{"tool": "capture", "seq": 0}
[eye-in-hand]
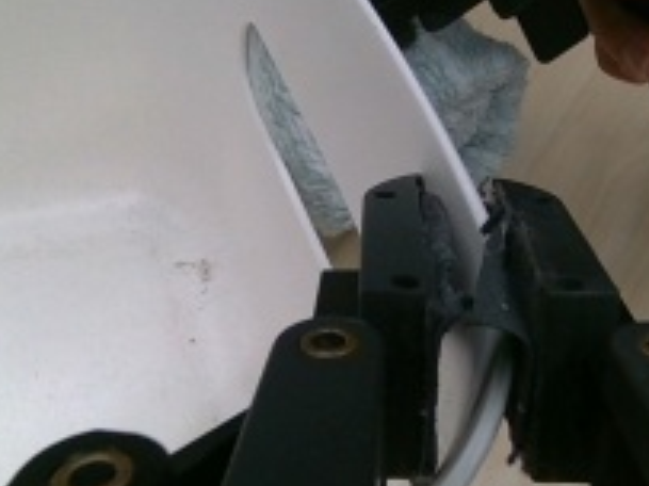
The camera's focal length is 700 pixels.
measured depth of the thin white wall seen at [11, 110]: 0.248 meters
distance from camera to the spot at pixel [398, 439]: 0.083 meters
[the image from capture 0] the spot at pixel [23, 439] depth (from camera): 0.223 meters
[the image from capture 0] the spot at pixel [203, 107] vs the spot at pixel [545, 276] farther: the spot at pixel [203, 107]
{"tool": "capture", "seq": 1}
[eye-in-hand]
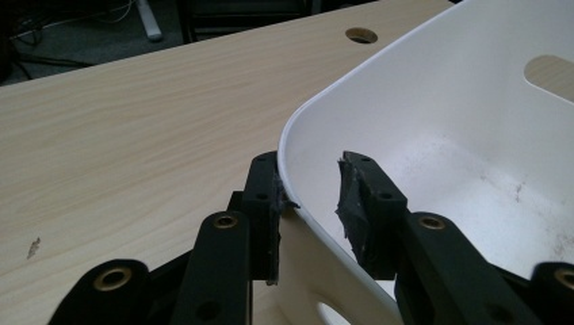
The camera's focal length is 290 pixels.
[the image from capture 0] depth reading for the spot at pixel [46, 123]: 0.252 meters
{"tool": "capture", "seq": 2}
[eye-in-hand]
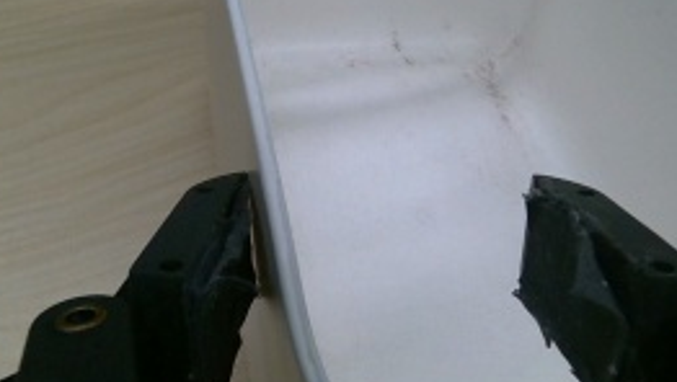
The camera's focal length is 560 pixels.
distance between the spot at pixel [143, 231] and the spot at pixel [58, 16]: 0.153 meters
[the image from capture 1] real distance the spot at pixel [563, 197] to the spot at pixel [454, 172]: 0.090 meters
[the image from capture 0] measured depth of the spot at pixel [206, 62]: 0.234 meters
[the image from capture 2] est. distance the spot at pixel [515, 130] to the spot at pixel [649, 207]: 0.075 meters
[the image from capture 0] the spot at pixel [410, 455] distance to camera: 0.083 meters
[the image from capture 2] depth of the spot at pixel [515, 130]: 0.292 meters
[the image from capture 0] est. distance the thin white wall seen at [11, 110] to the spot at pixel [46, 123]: 0.012 meters
